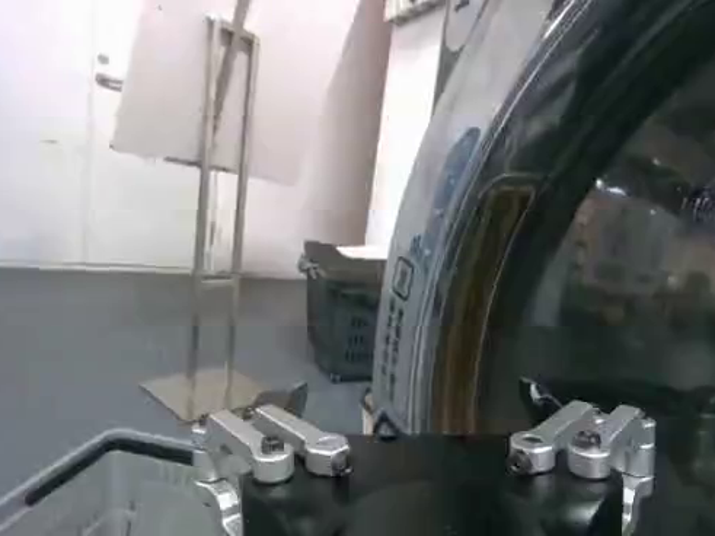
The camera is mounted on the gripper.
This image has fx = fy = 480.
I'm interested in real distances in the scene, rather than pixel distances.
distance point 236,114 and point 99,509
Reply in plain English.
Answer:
Just about 0.98 m.
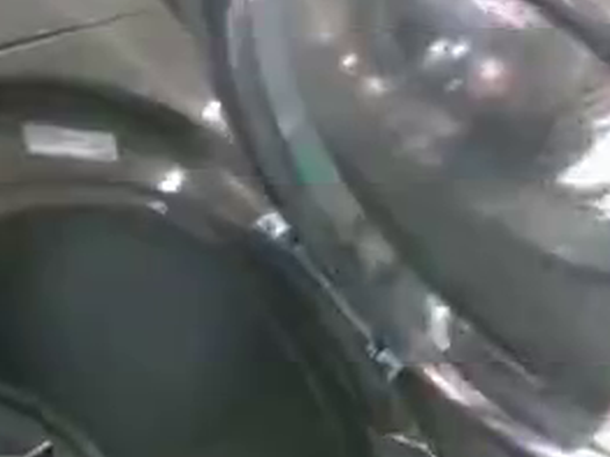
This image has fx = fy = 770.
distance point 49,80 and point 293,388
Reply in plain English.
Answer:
Just about 0.32 m.
